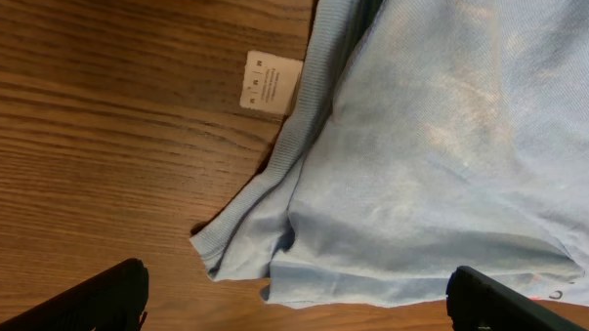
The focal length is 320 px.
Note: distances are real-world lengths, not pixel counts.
Going straight from point [121, 177] to point [306, 68] covers 11.2cm.
The camera sees point [306, 68] at a depth of 14.0cm.
The camera sees point [98, 34] at a depth of 12.7cm.
The camera's distance to point [31, 198] comes out to 17.3cm.
The actual distance between point [98, 34] and point [298, 68] is close to 8.2cm.
